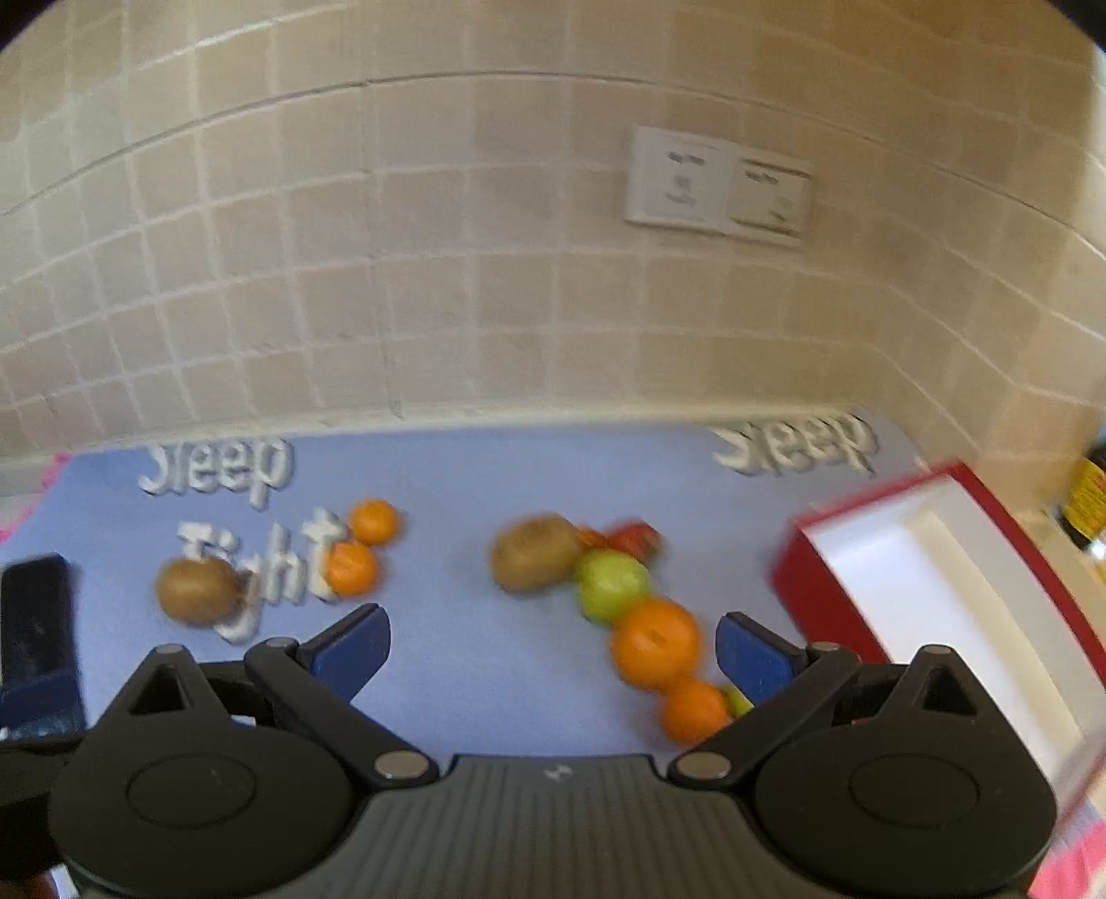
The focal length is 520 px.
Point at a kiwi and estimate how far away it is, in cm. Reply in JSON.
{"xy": [536, 554], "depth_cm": 35.9}
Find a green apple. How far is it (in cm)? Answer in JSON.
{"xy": [612, 579], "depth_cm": 34.2}
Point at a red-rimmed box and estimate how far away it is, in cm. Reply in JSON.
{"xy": [896, 569], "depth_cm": 37.8}
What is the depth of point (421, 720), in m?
0.29
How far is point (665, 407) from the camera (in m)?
0.52
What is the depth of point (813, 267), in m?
0.43
